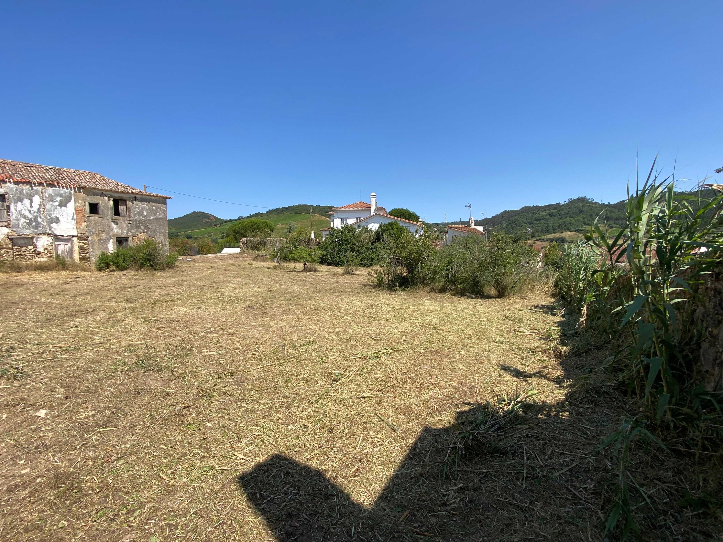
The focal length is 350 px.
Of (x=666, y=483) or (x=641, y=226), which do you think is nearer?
(x=666, y=483)

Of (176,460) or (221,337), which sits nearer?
(176,460)

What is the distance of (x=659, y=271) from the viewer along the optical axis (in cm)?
242

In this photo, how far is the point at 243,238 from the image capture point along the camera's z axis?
115ft

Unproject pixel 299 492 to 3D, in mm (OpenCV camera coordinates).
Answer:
(-381, 1380, 2136)

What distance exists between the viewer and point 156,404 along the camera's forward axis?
3.25 metres

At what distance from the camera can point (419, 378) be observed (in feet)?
12.2

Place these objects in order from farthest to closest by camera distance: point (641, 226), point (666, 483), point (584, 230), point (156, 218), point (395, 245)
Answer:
point (156, 218) > point (395, 245) > point (584, 230) > point (641, 226) > point (666, 483)

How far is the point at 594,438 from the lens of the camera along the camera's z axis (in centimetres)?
241

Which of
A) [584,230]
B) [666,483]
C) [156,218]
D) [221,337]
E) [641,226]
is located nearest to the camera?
[666,483]

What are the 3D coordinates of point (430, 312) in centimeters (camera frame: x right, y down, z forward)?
(141, 85, 702)

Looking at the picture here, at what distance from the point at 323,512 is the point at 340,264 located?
20440 millimetres

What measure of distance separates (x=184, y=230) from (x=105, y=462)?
76.8 metres

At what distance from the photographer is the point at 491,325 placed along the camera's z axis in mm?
5883

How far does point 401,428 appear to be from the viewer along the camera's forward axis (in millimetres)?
2784

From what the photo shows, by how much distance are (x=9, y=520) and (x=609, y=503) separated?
3310 millimetres

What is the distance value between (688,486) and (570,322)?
14.4ft

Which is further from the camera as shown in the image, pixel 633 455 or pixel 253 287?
pixel 253 287

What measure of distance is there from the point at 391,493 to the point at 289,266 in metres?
18.2

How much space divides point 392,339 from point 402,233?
20.5ft

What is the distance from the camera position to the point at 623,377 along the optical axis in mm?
2911

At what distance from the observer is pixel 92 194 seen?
60.6ft

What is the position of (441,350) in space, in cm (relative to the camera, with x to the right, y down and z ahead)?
(108, 107, 460)
